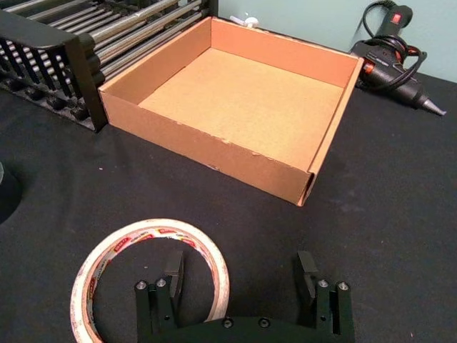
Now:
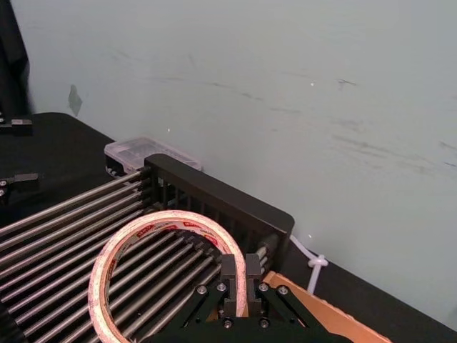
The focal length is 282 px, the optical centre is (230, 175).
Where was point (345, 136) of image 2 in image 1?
out of view
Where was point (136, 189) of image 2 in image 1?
out of view
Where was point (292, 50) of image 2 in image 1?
out of view
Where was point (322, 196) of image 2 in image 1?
out of view
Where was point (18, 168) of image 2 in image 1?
out of view
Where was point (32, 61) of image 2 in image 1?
out of view
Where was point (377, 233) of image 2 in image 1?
out of view
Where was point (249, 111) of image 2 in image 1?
out of view
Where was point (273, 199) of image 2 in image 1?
out of view
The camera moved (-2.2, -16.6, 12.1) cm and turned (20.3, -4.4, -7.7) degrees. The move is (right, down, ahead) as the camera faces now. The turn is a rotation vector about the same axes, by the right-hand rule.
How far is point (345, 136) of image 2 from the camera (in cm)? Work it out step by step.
Same point in image 1: out of view, so can't triangulate
Depth ≈ 31.3 cm
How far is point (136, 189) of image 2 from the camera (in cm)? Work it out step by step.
Same point in image 1: out of view, so can't triangulate
Depth ≈ 37.8 cm
